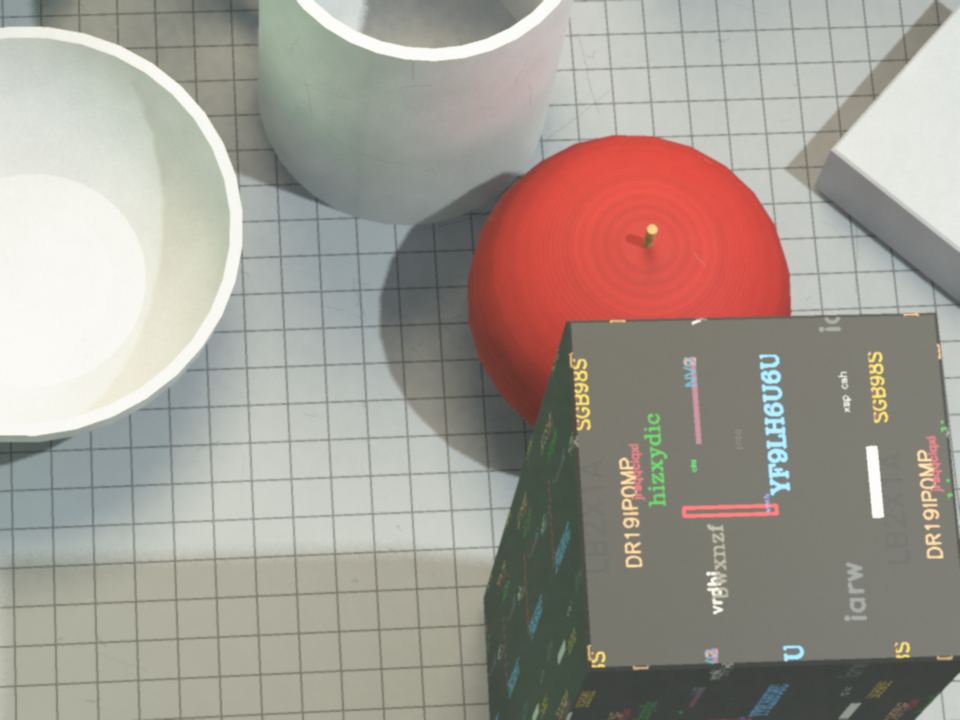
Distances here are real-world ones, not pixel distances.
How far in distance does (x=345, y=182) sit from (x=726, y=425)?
24.6 centimetres

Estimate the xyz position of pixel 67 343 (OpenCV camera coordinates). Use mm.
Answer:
(-109, -4, 838)

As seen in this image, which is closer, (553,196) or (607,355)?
(607,355)

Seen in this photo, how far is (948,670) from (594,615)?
0.232 ft

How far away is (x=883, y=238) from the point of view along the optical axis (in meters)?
0.867

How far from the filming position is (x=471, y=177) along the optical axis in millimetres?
838

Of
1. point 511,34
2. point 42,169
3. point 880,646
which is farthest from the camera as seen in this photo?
point 42,169

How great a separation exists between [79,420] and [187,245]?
69 millimetres

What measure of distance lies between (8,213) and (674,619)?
30.8 centimetres

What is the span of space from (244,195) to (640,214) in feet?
0.422

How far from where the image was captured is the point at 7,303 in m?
0.841

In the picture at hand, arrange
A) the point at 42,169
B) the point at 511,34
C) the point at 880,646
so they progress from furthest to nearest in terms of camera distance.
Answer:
the point at 42,169 > the point at 511,34 > the point at 880,646

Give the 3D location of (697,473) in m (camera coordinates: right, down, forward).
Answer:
(0.042, 0.022, 0.613)

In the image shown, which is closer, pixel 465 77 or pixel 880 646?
pixel 880 646

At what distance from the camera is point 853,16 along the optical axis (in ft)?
2.922

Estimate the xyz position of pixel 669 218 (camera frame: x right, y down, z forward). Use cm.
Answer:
(4.7, -3.5, 78.5)

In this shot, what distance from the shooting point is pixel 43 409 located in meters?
0.824

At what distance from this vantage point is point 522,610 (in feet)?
2.374

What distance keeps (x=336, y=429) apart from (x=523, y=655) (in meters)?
0.135

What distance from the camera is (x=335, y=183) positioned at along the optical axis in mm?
844

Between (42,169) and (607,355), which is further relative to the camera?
(42,169)

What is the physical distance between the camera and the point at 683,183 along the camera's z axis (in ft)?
2.597

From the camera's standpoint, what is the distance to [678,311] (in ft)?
2.556
